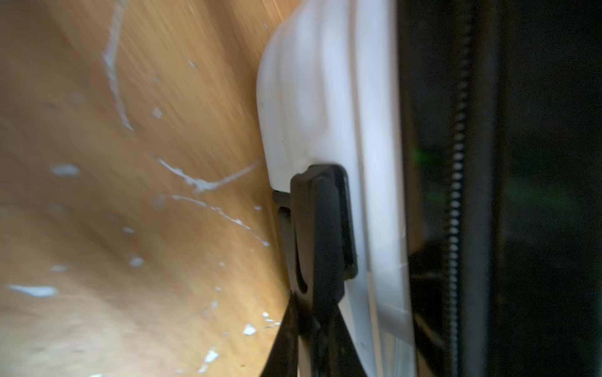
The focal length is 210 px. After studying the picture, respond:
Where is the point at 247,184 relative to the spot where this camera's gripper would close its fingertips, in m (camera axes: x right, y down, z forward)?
(-0.035, -0.052, 0.037)

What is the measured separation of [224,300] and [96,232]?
0.240 ft

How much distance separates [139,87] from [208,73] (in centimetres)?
3.3

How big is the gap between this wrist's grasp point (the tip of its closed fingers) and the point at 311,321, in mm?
19

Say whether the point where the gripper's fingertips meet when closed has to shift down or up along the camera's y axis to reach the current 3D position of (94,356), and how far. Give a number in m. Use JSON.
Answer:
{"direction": "down", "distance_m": 0.019}

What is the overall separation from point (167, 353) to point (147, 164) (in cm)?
9.4

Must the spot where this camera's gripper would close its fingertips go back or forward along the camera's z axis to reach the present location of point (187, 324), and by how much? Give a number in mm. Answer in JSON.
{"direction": "forward", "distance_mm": 22}

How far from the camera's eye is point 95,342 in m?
0.093

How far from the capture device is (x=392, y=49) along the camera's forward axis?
0.064 metres

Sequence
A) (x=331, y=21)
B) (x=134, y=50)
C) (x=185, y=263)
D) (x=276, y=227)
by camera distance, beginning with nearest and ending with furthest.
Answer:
1. (x=331, y=21)
2. (x=134, y=50)
3. (x=185, y=263)
4. (x=276, y=227)

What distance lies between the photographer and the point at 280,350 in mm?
67

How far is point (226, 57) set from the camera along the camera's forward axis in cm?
11.7

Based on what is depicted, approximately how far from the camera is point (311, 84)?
0.082 m

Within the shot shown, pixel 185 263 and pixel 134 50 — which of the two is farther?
pixel 185 263

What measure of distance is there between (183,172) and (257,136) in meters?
0.047

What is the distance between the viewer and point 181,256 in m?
0.112

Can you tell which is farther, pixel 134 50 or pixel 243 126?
pixel 243 126

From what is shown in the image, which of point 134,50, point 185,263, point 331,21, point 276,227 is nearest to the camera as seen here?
point 331,21

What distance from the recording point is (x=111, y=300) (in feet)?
0.313

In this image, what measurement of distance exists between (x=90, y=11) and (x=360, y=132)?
0.115 metres

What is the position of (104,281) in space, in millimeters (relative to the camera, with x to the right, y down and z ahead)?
(-89, 39, 93)

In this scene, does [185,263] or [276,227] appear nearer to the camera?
[185,263]

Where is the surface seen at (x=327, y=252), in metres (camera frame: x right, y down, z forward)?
(0.009, 0.022, 0.077)

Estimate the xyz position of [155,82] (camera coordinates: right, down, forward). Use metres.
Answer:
(-0.069, -0.046, 0.098)

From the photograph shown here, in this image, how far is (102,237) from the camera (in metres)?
0.091

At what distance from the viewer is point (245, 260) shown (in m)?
0.136

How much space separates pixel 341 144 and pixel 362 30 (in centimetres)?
3.4
